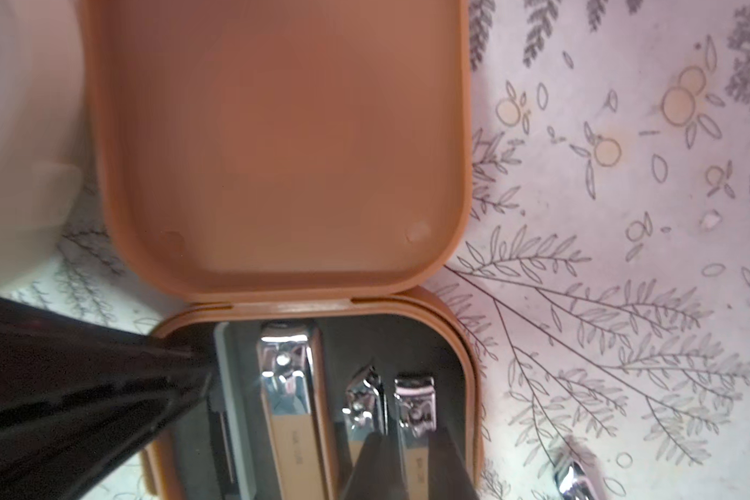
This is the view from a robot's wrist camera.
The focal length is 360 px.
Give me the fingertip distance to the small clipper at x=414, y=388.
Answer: 0.025 m
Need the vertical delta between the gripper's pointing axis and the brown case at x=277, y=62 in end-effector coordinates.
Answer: up 0.086 m
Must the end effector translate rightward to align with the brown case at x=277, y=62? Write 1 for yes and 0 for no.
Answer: 0
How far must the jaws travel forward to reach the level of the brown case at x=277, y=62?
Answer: 0.059 m
